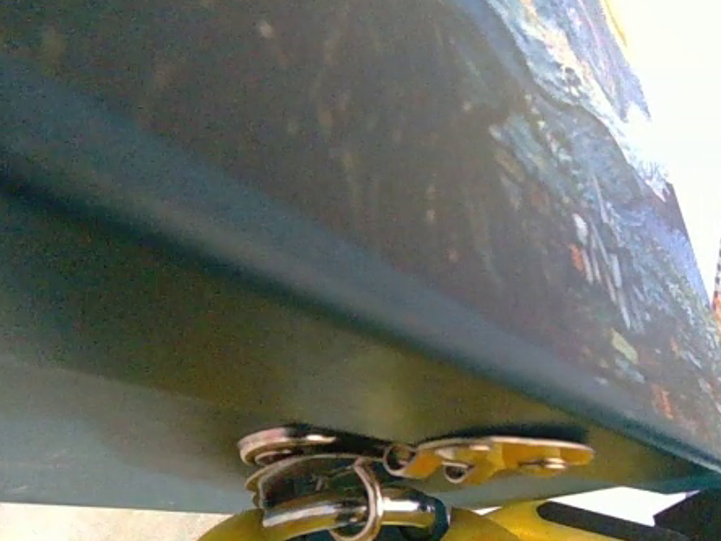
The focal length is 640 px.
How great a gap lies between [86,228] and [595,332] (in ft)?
0.199

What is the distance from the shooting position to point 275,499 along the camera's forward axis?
0.249 feet

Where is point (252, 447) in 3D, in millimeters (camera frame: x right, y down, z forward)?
(-13, 21, 73)

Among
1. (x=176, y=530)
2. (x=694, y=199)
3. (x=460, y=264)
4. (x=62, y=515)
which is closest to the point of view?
(x=460, y=264)

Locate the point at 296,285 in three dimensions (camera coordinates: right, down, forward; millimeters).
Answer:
(-4, 1, 39)

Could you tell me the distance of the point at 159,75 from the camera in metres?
0.035

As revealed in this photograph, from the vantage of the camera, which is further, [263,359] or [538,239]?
[538,239]

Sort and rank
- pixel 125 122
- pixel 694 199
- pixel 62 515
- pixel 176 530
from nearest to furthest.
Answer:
pixel 125 122, pixel 62 515, pixel 176 530, pixel 694 199

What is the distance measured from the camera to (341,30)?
0.052 metres

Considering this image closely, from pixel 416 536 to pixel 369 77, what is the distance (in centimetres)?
5.8

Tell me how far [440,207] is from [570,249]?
2.9 cm

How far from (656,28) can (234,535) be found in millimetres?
402

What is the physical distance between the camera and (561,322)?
2.66 inches

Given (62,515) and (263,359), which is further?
(62,515)

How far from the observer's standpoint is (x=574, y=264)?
0.077 metres

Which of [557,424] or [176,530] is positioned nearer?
[557,424]

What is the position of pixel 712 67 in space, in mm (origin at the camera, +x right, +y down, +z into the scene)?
(254, -146, 470)

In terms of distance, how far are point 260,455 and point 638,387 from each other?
0.049 m

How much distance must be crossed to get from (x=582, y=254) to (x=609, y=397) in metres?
0.018

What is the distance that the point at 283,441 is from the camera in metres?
0.072

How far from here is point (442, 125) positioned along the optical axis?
6.0 cm

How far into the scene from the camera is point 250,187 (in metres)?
0.038

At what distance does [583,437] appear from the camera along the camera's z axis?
0.248 ft
